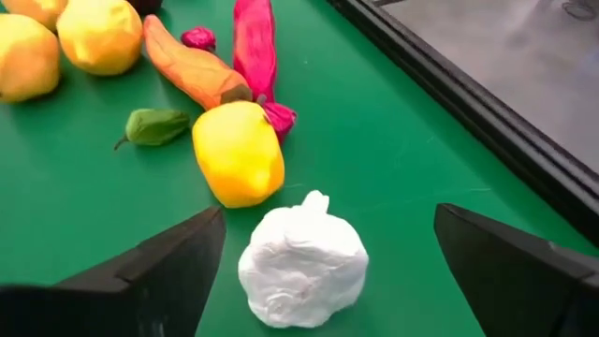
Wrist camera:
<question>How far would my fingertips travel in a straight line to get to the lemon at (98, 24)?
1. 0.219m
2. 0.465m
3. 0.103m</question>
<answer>1. 0.219m</answer>
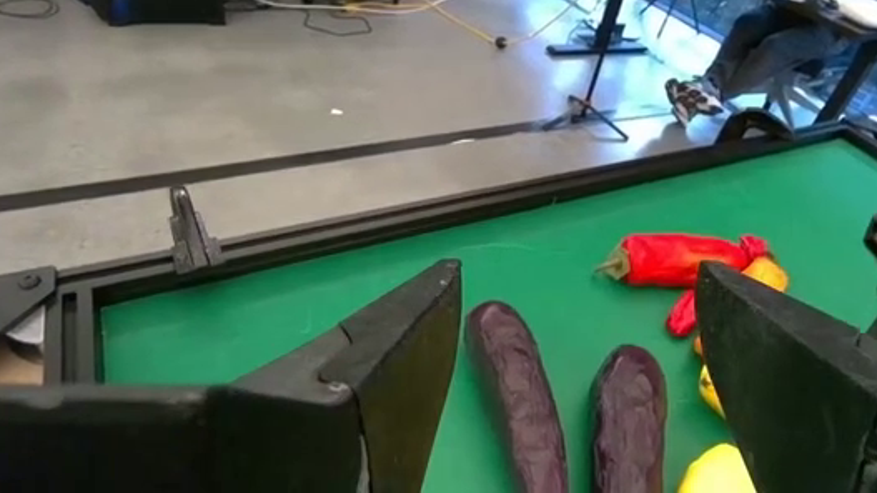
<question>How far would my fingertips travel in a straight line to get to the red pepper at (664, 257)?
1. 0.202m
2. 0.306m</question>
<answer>2. 0.306m</answer>
